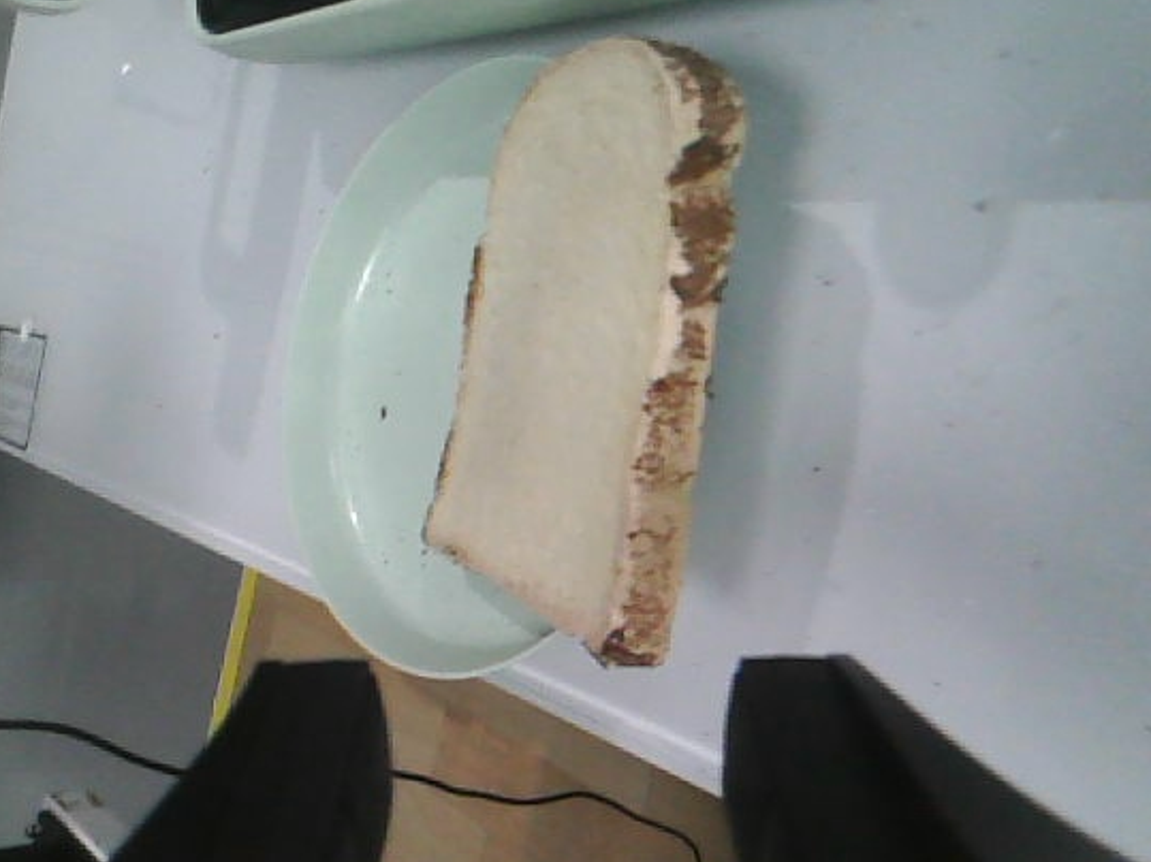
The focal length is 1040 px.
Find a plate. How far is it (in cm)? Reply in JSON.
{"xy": [374, 361], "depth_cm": 33.9}
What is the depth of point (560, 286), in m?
0.258
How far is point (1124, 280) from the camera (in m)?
0.186
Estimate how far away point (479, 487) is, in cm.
28.4
